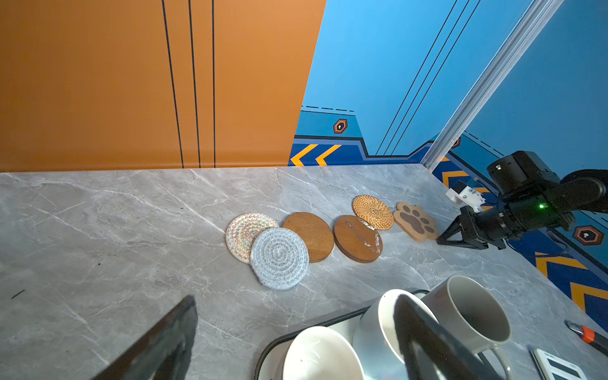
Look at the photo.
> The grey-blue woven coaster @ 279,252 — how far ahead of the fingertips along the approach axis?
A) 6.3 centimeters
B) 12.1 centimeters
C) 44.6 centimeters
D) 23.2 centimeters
D
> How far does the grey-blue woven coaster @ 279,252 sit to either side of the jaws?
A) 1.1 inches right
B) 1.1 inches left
B
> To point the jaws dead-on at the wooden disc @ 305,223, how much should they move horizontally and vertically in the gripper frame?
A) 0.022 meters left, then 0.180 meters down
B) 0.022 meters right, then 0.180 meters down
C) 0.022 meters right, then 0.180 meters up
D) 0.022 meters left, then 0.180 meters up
B
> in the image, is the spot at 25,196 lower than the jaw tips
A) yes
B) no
B
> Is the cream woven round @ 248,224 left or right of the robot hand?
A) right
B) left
B
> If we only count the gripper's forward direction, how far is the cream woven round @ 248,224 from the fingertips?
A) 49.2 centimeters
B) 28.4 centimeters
B
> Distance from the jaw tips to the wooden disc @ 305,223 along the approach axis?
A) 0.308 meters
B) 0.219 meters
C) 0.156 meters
A
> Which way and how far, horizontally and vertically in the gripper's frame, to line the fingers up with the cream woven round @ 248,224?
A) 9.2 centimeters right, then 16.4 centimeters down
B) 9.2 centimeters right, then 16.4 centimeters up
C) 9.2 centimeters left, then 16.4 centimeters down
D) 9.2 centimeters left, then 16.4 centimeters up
C
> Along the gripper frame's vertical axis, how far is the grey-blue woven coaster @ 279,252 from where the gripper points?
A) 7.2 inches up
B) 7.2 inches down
B
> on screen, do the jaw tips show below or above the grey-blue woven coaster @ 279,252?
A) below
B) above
A
